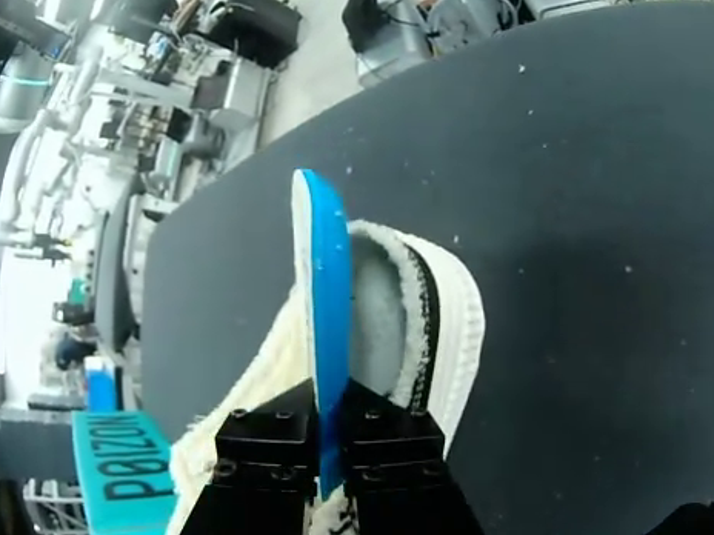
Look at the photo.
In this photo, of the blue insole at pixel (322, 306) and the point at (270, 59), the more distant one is the point at (270, 59).
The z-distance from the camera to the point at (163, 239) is 48.9 cm.
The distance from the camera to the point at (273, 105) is 173.8 cm.
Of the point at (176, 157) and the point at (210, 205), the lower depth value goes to the point at (210, 205).
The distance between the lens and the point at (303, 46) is 164.4 cm.
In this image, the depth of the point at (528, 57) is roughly 13.0 cm.
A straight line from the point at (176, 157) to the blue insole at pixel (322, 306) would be 315.7 cm long.
